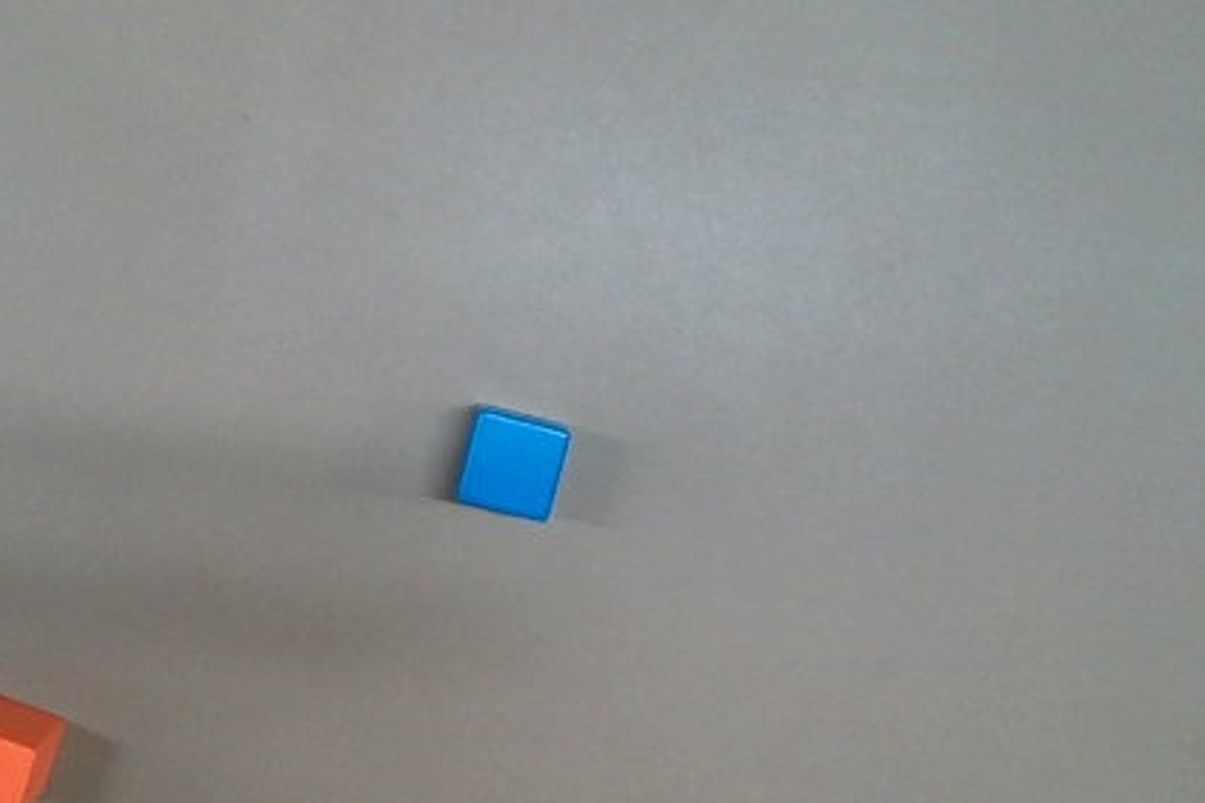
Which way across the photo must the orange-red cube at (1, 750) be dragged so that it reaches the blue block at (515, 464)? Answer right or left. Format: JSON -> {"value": "right"}
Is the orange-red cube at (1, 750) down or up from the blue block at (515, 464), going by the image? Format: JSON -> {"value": "down"}
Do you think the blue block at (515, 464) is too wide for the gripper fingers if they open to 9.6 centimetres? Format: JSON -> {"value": false}
